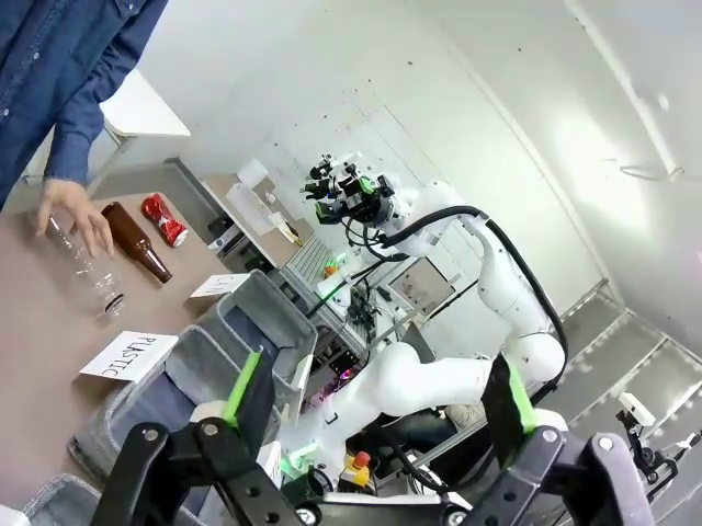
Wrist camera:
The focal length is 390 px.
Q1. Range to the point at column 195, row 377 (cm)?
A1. 59.7 centimetres from the camera.

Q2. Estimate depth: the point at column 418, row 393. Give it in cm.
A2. The depth is 78.0 centimetres.

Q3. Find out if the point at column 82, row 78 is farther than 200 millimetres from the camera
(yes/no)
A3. yes

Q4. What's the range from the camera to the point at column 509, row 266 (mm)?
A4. Around 746 millimetres.

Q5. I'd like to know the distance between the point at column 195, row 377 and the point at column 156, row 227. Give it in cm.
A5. Best guess: 41.4 centimetres.

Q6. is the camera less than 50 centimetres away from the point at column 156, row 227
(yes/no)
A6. no

